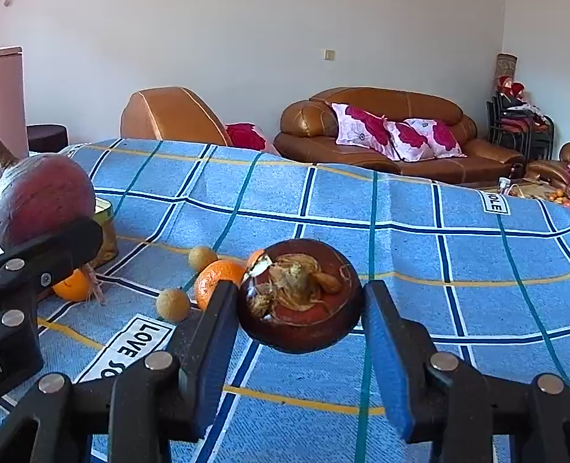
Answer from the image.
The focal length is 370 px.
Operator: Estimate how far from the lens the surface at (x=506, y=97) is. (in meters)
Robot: I'd estimate 3.192 m.
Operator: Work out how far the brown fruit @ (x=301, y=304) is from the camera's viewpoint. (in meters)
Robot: Estimated at 0.108 m.
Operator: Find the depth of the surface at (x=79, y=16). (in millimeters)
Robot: Looks like 1854 mm.
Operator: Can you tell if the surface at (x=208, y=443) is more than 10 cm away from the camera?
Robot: Yes.
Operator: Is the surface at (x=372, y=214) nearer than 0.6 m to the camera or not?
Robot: Yes.
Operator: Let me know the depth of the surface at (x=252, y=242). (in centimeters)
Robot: It's about 38.2 cm away.
